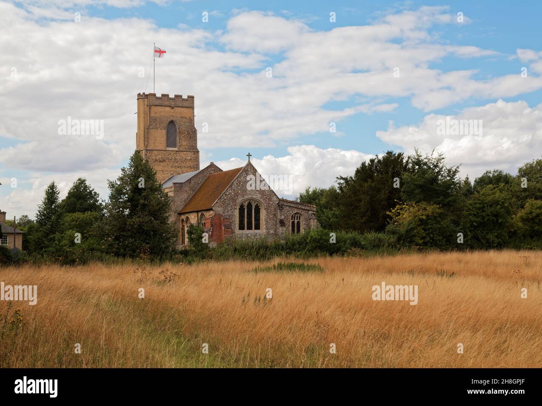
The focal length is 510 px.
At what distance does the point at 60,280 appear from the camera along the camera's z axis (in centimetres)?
1203

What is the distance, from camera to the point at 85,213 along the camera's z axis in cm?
6549

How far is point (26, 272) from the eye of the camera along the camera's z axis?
41.5ft

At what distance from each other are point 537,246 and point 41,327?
1356 inches

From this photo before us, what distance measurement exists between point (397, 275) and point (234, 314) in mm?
7730

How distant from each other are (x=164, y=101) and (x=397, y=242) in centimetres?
3511

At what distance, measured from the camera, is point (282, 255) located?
24.7 m

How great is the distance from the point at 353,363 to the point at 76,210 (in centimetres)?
7306

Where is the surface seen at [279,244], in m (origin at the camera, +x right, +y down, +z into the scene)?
(0.43, 2.23, 27.39)

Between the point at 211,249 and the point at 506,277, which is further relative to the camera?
the point at 211,249

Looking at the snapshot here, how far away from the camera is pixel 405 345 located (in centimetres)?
728

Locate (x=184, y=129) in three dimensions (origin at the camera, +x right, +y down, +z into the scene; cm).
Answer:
(-956, -808, 5660)

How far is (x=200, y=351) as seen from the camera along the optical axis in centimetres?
728

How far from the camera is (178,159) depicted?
55.8 m

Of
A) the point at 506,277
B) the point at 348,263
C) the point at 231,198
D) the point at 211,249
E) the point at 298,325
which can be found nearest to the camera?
the point at 298,325

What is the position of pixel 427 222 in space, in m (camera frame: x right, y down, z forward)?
(9.86, 1.24, 32.34)

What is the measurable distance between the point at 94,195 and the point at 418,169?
55467 mm

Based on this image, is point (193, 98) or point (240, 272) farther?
point (193, 98)

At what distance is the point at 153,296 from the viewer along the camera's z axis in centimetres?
1068

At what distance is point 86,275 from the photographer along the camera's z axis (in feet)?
46.5

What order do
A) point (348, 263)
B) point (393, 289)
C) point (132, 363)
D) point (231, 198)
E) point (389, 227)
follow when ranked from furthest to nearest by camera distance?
point (231, 198), point (389, 227), point (348, 263), point (393, 289), point (132, 363)

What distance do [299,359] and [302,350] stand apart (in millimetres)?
356

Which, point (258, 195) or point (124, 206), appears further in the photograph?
point (258, 195)
